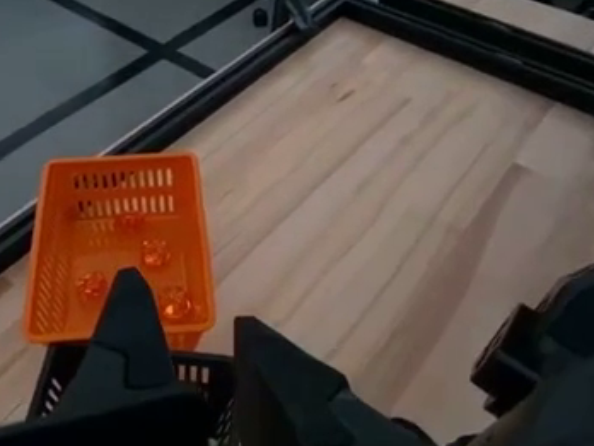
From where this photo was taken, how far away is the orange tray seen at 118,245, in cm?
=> 41.5 centimeters
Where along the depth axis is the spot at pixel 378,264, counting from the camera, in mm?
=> 442 millimeters
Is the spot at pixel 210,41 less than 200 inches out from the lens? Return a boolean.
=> true
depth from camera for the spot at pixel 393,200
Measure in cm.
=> 49.1 centimeters
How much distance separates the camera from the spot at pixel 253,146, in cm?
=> 51.7 centimeters
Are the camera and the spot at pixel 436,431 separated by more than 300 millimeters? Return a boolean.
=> true
